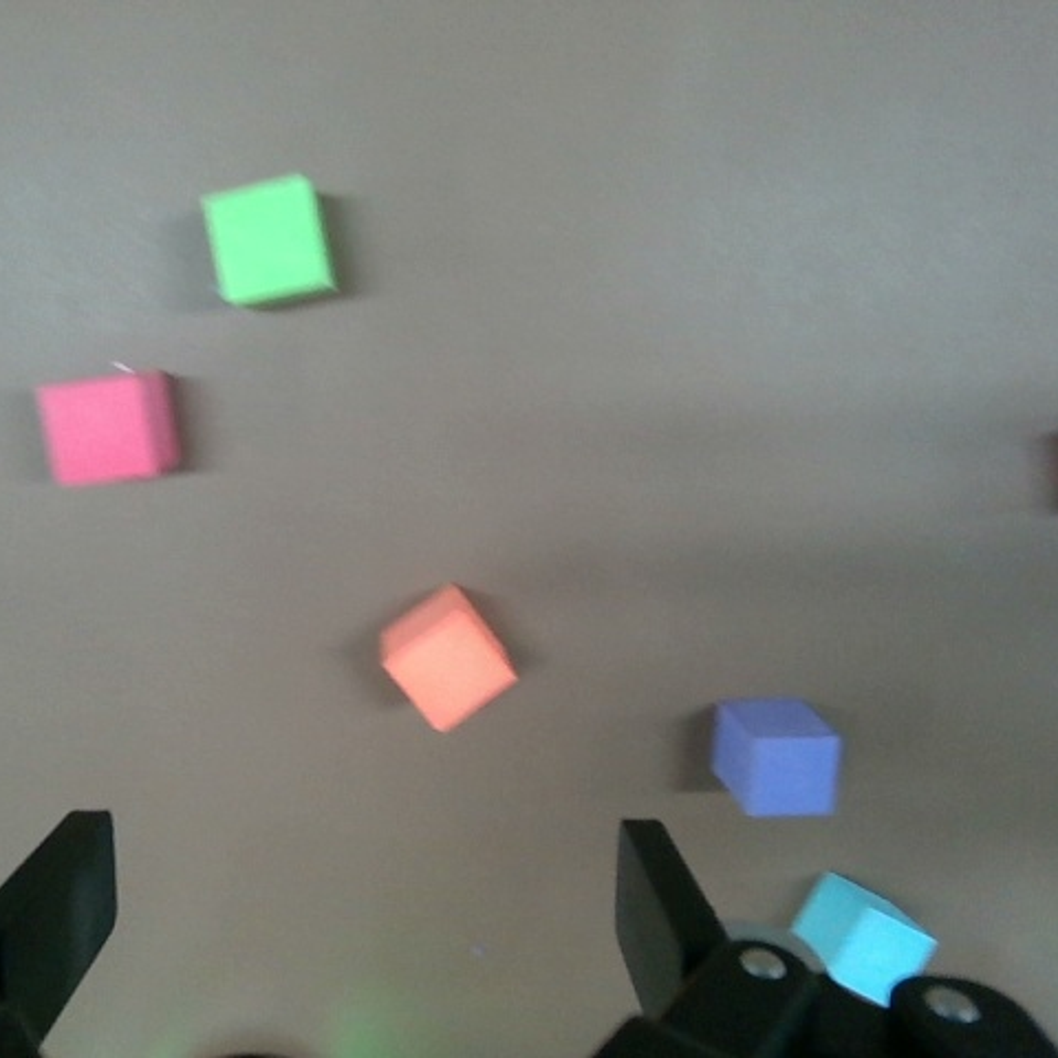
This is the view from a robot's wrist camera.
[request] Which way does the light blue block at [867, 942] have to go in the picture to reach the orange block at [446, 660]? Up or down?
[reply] up
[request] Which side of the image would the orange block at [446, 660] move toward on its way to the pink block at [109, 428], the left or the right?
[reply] left
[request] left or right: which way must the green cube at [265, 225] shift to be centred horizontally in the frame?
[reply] right
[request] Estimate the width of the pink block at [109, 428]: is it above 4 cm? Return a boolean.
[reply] true
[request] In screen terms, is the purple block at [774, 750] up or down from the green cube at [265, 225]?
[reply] down
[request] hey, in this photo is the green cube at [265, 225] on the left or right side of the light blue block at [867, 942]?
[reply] left
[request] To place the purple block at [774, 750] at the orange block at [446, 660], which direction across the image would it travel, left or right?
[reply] left
